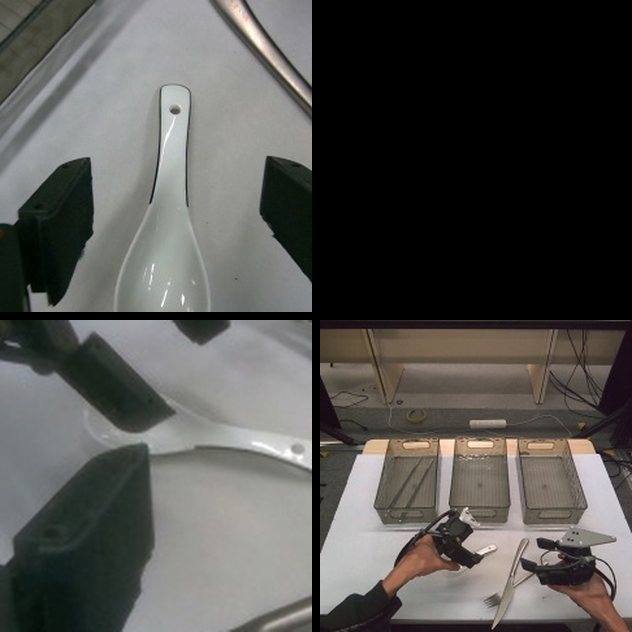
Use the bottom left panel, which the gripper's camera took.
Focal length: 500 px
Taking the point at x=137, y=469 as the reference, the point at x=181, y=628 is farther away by 0.107 m.
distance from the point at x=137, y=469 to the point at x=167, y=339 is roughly 0.257 m
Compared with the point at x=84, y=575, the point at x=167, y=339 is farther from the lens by 0.260 m.
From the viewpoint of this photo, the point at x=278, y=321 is 0.307 m away.
